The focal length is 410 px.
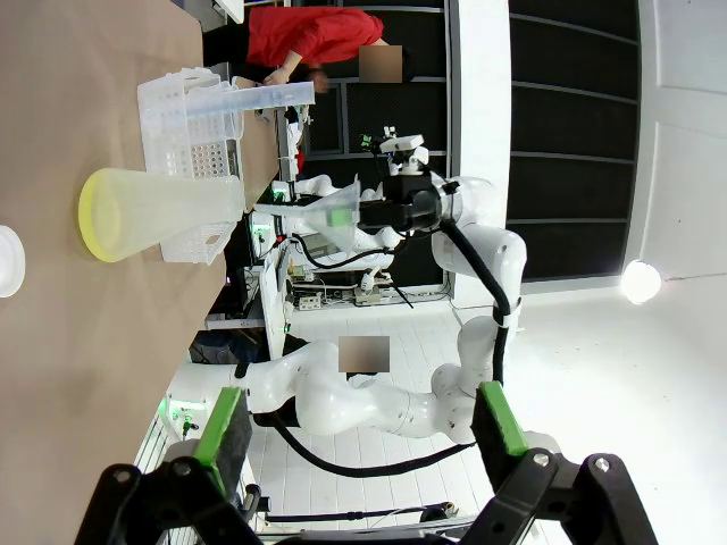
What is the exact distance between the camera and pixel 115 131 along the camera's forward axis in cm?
41.4

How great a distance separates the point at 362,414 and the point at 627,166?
17.375 ft

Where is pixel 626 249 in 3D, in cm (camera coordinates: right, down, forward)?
(373.4, -43.1, 495.7)

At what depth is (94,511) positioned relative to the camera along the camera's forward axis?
72 millimetres

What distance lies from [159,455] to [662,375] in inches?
166.55

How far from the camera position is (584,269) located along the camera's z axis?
509.7 centimetres

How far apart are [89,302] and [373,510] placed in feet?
8.940

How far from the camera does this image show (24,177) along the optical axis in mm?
254

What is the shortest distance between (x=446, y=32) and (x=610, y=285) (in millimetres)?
3903

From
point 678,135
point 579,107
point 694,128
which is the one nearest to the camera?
point 694,128

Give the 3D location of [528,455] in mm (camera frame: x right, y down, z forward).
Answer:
(45, 48, 98)

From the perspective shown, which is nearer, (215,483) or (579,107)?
(215,483)

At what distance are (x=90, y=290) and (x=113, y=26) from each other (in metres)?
0.322

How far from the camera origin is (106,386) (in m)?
0.377

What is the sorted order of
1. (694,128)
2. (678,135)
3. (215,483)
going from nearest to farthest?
(215,483) → (694,128) → (678,135)

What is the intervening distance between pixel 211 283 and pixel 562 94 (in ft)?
15.474

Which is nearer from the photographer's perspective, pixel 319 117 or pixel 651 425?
pixel 651 425

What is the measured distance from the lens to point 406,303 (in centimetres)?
510.4

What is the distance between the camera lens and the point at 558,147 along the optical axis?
4344mm

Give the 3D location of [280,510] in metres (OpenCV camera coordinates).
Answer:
(-0.576, 1.631, 2.558)

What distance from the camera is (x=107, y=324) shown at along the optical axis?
1.299 ft

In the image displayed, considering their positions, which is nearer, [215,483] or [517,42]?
[215,483]

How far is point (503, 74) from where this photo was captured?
3912 mm
